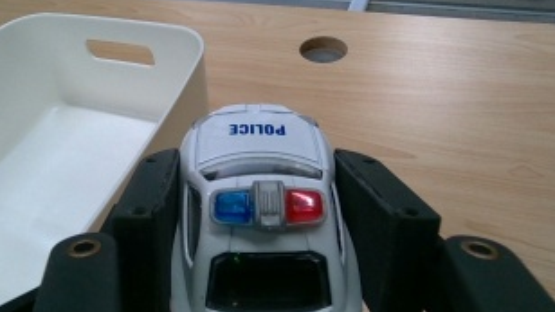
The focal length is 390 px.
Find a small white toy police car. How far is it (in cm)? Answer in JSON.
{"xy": [267, 287], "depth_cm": 7.8}
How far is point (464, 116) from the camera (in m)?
0.327
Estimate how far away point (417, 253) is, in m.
0.072
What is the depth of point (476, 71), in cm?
36.2
